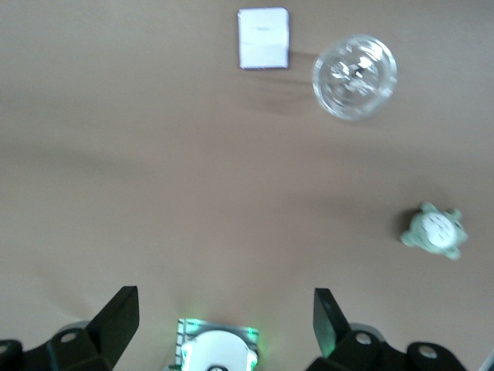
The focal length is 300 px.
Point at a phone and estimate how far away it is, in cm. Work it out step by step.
Position in the image: (263, 38)
Endpoints: (239, 39), (289, 37)
Apparent size = √((289 − 239)² + (39 − 37)²) = 50 px
Physical size ≈ 7.9 cm
Distance from the camera = focal length × physical size ÷ apparent size = 300 × 7.9 ÷ 50 = 47.4 cm
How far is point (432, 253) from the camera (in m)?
0.63
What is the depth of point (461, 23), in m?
0.46
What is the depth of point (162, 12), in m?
0.47
